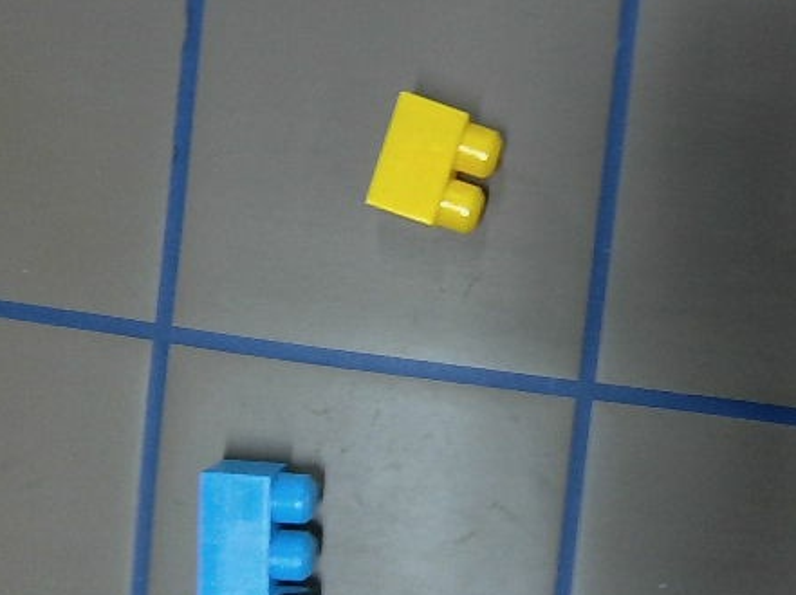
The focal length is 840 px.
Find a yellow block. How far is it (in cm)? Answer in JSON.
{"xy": [432, 146], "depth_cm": 43.8}
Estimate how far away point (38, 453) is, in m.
0.479
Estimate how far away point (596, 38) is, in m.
0.464
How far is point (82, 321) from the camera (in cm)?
47.6
